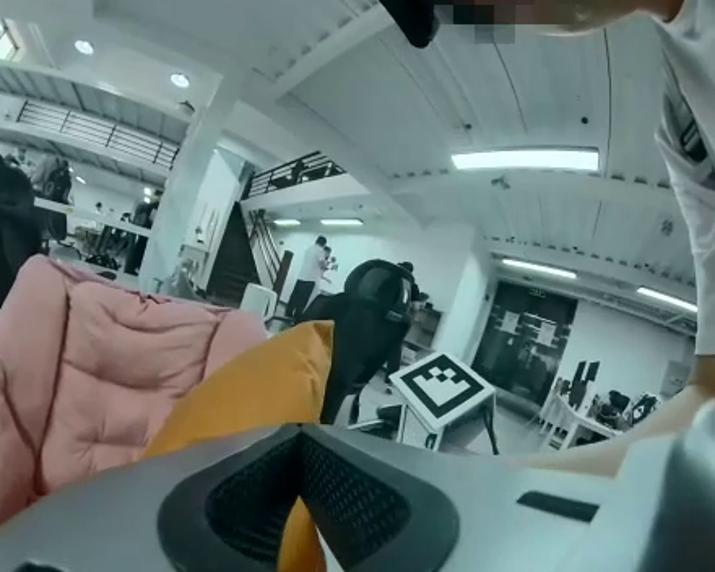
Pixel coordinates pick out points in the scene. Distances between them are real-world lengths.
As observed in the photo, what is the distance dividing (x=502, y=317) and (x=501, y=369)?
108.1 centimetres

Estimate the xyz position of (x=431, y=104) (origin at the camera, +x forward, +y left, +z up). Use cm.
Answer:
(200.7, -73.3, 163.0)

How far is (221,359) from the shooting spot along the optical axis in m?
0.52

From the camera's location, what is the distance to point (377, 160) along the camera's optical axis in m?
3.17

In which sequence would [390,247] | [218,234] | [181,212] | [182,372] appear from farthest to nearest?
[390,247] > [218,234] > [181,212] > [182,372]

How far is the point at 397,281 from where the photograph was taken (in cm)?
87.5

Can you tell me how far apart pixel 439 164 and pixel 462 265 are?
1612 millimetres

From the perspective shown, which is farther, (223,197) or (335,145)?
(223,197)

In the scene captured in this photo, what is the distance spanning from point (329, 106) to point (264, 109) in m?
0.69

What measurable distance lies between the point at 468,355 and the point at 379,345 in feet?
15.99

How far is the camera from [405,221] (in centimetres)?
452.6

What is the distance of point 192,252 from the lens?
11.905 feet

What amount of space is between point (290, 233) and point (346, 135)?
10.783 ft

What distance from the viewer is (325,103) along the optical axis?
2286mm

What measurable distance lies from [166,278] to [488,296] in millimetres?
5564

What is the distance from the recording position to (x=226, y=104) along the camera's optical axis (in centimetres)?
174.3

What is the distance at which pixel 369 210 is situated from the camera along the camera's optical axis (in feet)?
15.22

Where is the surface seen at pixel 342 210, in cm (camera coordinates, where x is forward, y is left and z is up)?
(494.8, 28.2, 154.8)

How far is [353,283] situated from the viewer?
858mm

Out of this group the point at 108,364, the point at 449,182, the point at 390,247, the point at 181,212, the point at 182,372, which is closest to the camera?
the point at 108,364

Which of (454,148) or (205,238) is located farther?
(205,238)

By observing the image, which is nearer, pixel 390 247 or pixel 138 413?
pixel 138 413

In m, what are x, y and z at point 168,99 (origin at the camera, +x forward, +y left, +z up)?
(3.371, 3.542, 3.942)
